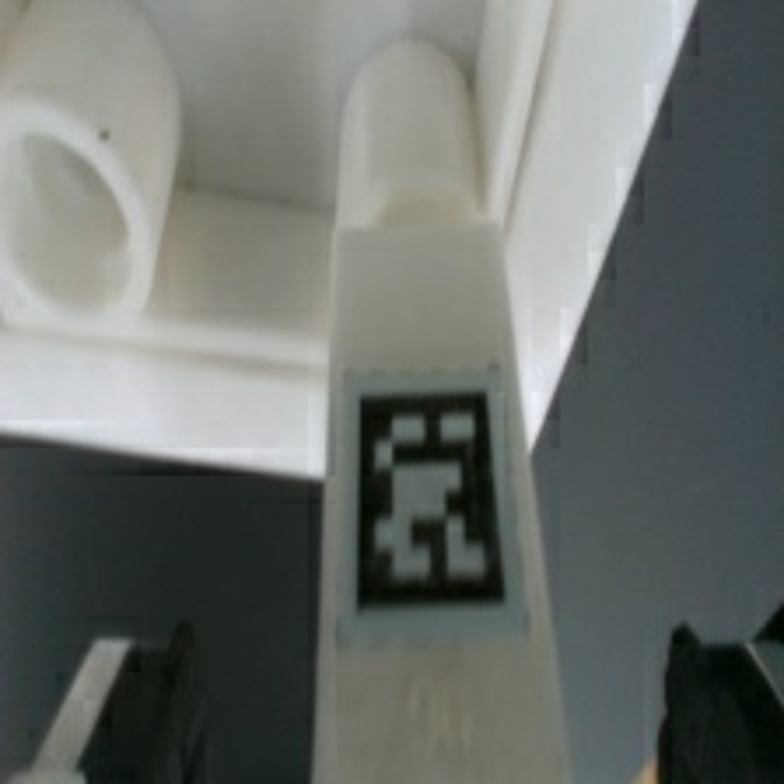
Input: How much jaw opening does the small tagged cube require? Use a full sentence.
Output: The small tagged cube measures 2.3 centimeters across.
